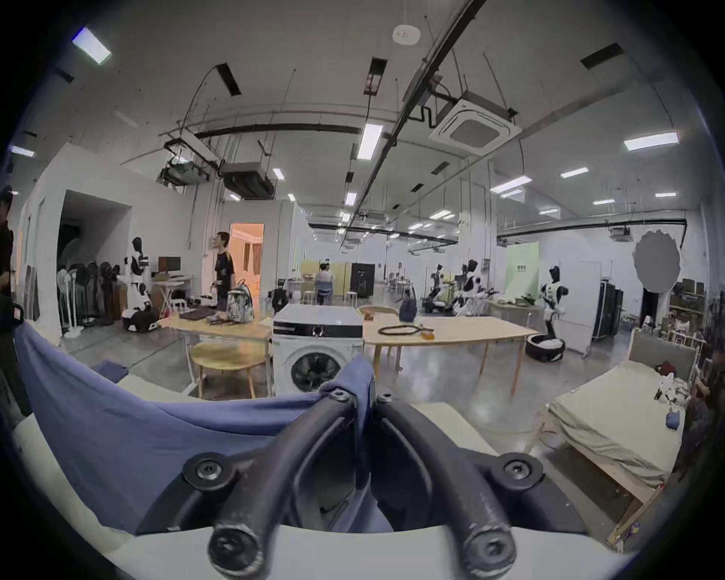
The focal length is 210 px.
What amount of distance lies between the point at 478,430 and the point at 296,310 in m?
1.795

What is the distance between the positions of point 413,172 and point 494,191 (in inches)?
159.41

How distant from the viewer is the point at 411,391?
211.5cm

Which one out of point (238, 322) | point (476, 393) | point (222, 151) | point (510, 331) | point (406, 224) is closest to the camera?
point (238, 322)

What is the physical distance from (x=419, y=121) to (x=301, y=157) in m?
5.433

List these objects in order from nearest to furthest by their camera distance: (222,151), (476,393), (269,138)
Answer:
(476,393), (222,151), (269,138)

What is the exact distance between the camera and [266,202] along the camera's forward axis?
5650mm

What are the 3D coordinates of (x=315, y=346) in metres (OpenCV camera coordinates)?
(-0.295, 0.359, 1.308)

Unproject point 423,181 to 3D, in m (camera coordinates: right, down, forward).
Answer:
(2.580, -4.580, 8.049)

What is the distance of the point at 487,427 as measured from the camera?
1.392m

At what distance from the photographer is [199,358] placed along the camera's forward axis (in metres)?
1.352

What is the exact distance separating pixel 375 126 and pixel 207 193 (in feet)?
16.273

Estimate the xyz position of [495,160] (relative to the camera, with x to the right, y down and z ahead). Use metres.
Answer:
(4.221, -4.115, 5.136)

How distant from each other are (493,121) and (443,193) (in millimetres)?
5616

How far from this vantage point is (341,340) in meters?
1.335

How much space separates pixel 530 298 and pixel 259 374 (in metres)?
4.093

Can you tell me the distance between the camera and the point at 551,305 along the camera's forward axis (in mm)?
2450

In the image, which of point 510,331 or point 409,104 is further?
point 409,104

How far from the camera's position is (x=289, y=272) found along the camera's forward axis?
19.930ft

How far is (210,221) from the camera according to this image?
16.127 ft

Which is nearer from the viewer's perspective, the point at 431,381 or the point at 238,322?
the point at 238,322

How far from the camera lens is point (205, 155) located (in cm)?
309.3

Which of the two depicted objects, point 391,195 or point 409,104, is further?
point 391,195
